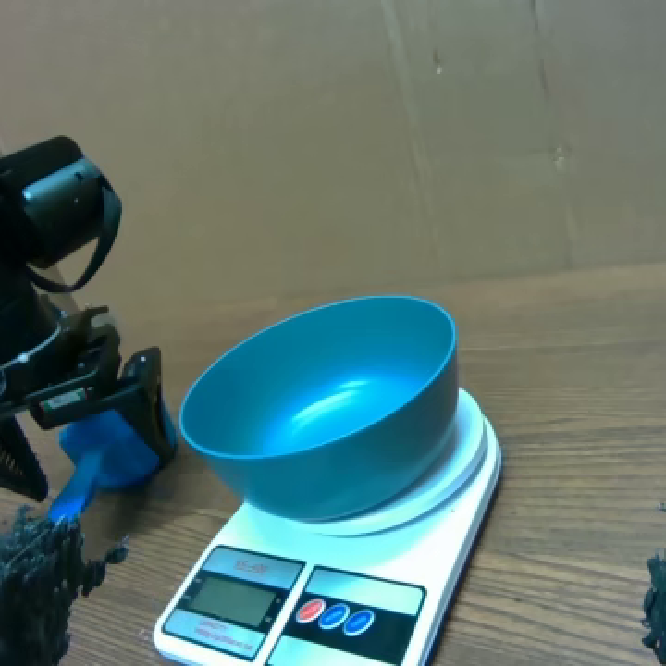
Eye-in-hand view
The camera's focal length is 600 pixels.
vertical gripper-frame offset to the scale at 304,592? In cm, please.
down: 18 cm
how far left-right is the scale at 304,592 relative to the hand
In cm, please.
left: 4 cm
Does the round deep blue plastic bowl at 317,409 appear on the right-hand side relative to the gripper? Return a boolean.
false
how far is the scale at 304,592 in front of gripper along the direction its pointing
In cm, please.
15 cm
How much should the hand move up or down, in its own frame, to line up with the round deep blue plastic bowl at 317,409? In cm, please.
down: 15 cm
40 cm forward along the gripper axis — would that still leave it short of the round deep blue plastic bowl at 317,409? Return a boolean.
false
